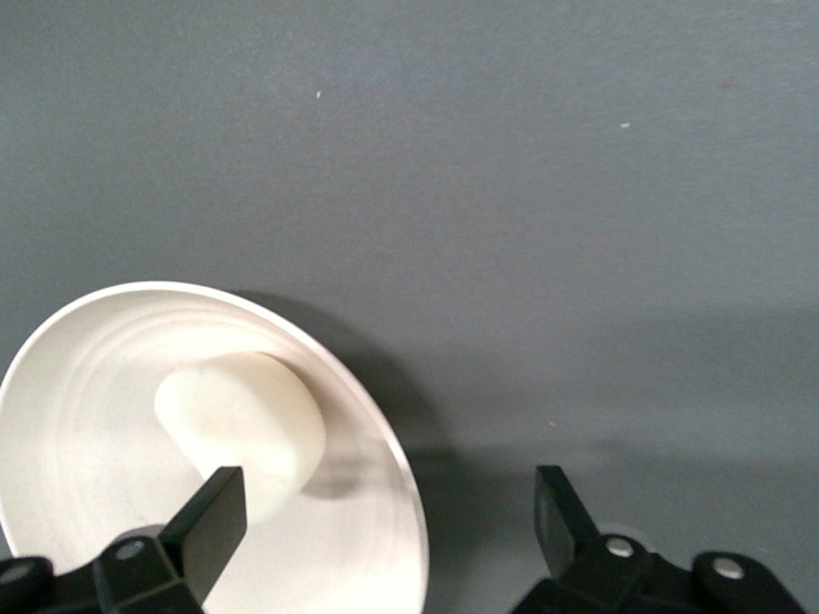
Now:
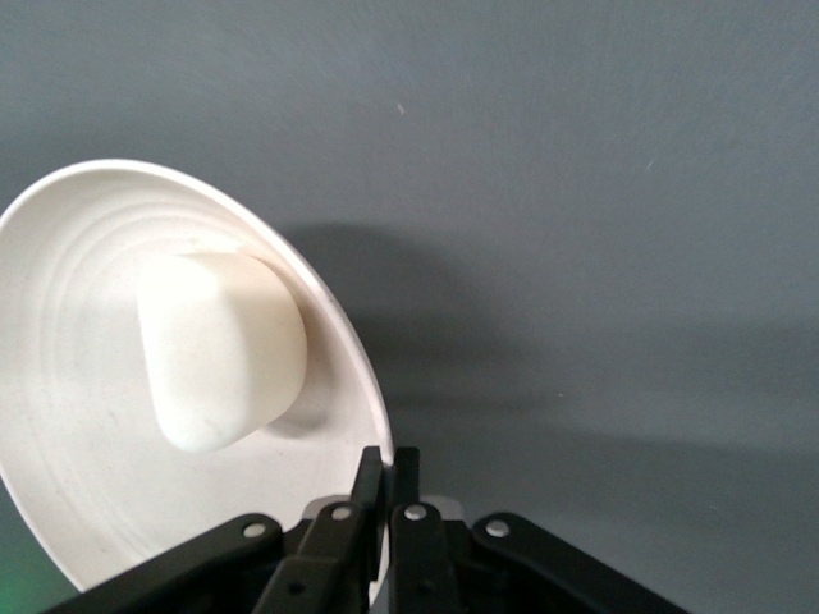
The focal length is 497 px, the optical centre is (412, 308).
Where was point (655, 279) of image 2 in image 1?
[652, 264]
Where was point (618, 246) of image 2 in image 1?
[601, 228]
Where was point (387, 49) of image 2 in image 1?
[297, 25]
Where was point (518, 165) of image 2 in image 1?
[468, 144]
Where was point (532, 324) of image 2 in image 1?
[508, 336]
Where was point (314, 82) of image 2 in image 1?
[218, 75]
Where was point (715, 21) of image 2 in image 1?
out of view
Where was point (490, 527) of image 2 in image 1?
on the gripper
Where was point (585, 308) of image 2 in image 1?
[570, 310]
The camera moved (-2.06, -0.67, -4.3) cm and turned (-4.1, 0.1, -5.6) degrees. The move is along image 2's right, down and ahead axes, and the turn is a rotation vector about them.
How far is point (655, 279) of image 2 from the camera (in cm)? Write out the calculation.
Same point in image 1: (652, 264)
Lens distortion: small
Corrected for the turn = (652, 264) rotated by (4.1, -0.1, 5.6) degrees = (658, 252)
Parallax in y = 252 - 279 = -27 px
Pixels from centre = 252 - 308 = -56 px
Depth = (focal length * move down - pixels from centre * move ahead) / parallax = (497 * (-0.67) - (-56) * (-4.3)) / (-27) = (-332.99 - 240.8) / (-27) = -573.79 / (-27) = 21.3 cm
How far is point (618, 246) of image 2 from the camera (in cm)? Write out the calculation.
Same point in image 1: (601, 228)
Lens distortion: small
Corrected for the turn = (601, 228) rotated by (4.1, -0.1, 5.6) degrees = (611, 210)
Parallax in y = 210 - 246 = -36 px
Pixels from centre = 210 - 308 = -98 px
Depth = (focal length * move down - pixels from centre * move ahead) / parallax = (497 * (-0.67) - (-98) * (-4.3)) / (-36) = (-332.99 - 421.4) / (-36) = -754.39 / (-36) = 21.0 cm
